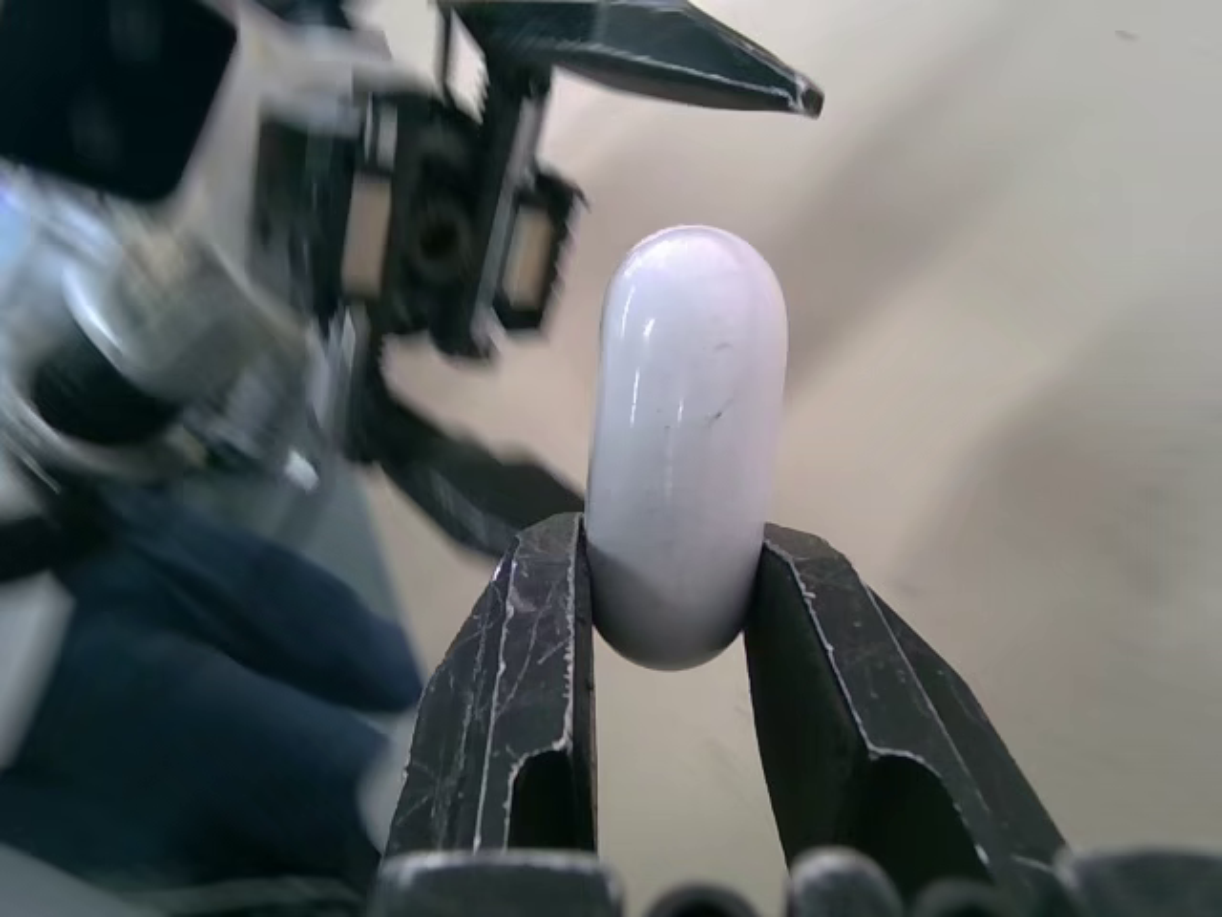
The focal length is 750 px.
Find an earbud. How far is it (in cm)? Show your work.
Position in the image: (694, 314)
Edge pixels: (666, 666), (704, 229)
Span in the image = √((704 − 666)² + (666 − 229)²) = 439 px
Actual span ≈ 4.8 cm
Depth = focal length × actual span / span in the image = 750 × 4.8 / 439 = 8.2 cm
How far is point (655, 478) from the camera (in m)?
0.079
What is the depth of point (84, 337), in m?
0.231
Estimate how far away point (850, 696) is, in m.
0.063
